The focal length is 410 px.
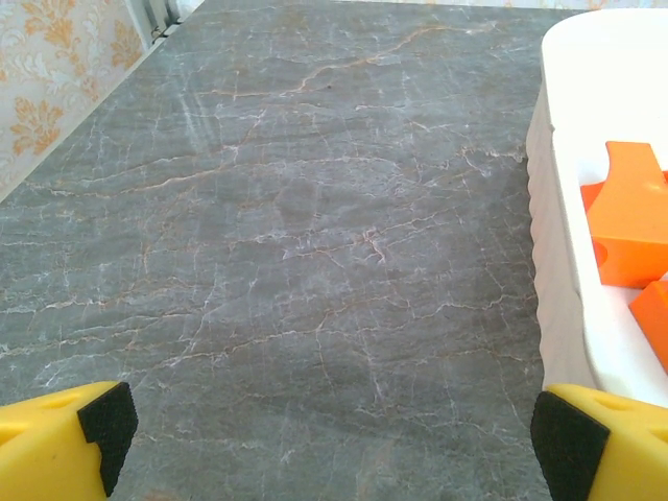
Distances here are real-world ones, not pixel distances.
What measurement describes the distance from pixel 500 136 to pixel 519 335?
0.139m

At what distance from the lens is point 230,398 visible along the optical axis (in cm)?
16.3

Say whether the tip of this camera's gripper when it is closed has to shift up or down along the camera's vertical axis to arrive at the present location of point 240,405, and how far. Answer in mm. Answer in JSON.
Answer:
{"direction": "down", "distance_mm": 26}

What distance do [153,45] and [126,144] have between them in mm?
217

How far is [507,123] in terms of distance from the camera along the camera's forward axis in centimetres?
26.4

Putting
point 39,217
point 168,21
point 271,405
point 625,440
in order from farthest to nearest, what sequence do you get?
point 168,21 → point 39,217 → point 271,405 → point 625,440

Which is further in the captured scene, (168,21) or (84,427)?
(168,21)

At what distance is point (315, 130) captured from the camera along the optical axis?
0.885ft

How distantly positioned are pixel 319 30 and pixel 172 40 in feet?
0.437

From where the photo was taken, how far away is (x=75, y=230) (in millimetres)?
226

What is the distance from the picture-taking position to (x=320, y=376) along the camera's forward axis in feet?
0.546

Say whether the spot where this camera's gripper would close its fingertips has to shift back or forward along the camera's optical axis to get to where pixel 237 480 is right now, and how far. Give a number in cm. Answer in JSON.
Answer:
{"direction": "forward", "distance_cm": 5.1}

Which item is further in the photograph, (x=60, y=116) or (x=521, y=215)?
(x=60, y=116)

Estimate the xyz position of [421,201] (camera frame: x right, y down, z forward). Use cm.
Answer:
(5.0, -2.7, 22.4)

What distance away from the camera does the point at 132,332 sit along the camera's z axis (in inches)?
7.24

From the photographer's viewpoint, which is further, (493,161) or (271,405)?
(493,161)

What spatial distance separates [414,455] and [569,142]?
0.412ft

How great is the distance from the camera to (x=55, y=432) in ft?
0.222

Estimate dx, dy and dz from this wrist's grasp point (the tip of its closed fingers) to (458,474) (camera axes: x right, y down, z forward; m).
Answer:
(0.044, 0.043, 0.048)

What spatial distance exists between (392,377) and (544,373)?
60 millimetres

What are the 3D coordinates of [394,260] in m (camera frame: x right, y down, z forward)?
(0.032, 0.004, 0.201)

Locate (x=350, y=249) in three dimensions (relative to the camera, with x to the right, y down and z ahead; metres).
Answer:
(0.011, -0.001, 0.206)

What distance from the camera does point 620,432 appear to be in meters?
0.068

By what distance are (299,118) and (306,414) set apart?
0.197m

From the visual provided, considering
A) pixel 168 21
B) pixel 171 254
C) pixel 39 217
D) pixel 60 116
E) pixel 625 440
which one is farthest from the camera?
pixel 168 21

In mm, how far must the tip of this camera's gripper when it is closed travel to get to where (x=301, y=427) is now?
70

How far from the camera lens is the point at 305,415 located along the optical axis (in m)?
0.157
